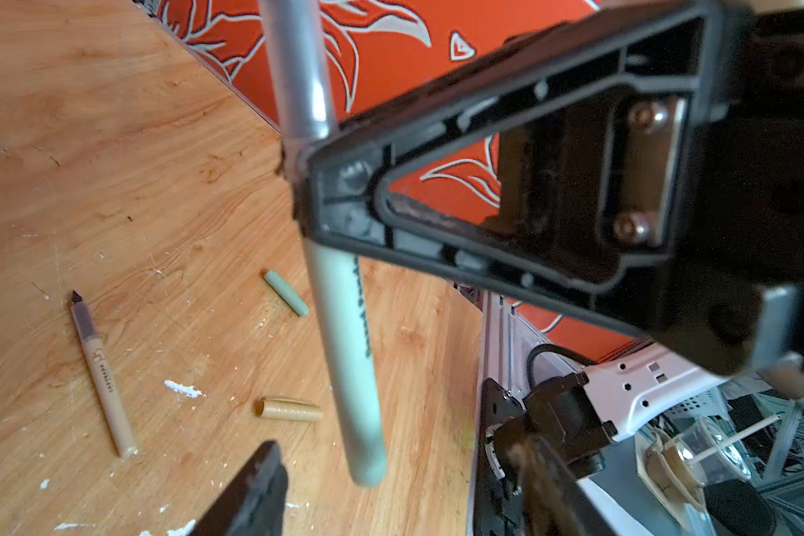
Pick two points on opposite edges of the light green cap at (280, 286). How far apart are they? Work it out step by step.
Real size ≈ 6.4 cm
Edge pixels: (265, 270), (308, 315)
Size in the image = sqrt((308 - 265)^2 + (315 - 270)^2) = 62 px
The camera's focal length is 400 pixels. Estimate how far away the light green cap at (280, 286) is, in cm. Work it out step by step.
Depth = focal length * real size / size in the image = 400 * 6.4 / 62 = 41.3 cm
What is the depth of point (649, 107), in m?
0.08
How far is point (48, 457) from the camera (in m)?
0.24
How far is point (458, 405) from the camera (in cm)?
50.2
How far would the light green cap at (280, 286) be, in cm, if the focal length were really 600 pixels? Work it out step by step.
Depth = focal length * real size / size in the image = 600 * 6.4 / 62 = 61.9 cm
